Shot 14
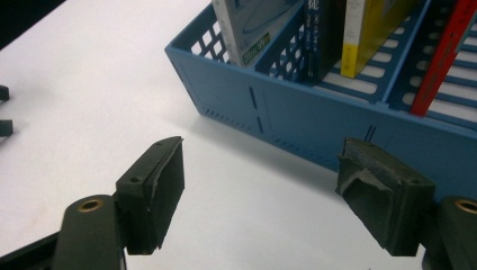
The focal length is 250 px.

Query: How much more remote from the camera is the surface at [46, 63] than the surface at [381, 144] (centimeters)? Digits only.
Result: 26.8
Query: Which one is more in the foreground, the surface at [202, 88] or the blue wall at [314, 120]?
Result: blue wall at [314, 120]
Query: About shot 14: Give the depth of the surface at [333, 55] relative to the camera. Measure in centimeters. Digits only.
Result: 24.8
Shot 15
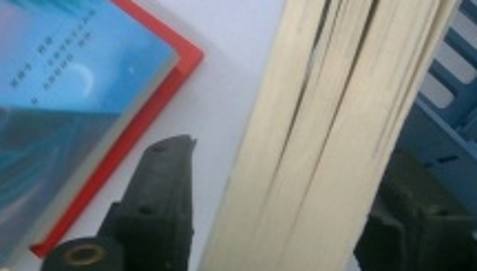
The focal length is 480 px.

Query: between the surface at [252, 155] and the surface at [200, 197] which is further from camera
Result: surface at [200, 197]
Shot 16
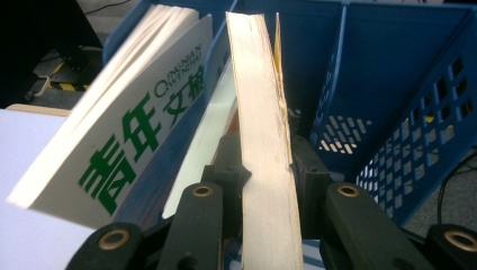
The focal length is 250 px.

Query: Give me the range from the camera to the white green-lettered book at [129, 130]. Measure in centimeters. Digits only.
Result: 18.6
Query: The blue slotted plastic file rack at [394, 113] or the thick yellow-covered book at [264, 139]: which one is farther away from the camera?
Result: blue slotted plastic file rack
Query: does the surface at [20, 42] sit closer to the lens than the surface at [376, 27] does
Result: No
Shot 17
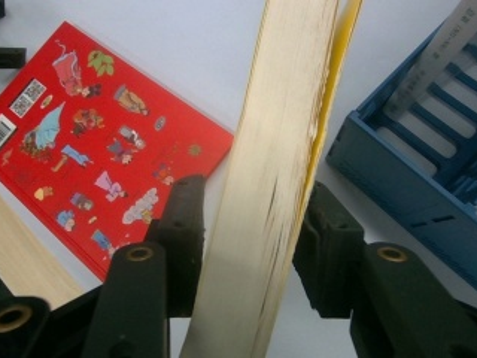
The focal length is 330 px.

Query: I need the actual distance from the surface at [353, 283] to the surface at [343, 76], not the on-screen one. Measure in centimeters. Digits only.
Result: 26.9
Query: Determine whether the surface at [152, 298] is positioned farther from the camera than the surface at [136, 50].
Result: No
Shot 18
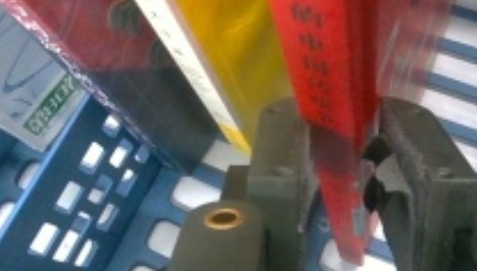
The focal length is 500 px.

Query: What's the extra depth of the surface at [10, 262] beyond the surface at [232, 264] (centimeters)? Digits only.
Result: 12.4
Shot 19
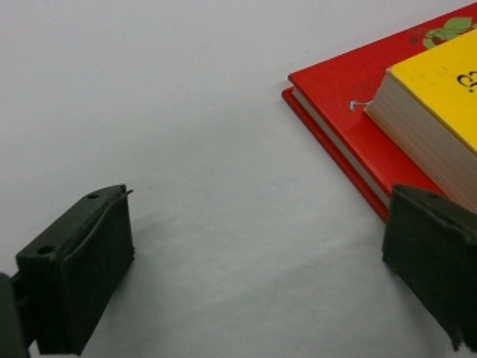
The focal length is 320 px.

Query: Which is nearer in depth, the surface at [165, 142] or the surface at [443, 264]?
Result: surface at [443, 264]
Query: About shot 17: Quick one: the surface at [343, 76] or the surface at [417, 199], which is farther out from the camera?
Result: surface at [343, 76]
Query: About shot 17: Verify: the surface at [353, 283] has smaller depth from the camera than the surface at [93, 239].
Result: Yes
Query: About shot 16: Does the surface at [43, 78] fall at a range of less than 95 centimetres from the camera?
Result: No
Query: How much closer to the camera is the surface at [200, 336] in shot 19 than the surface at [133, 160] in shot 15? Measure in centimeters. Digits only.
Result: 23.7
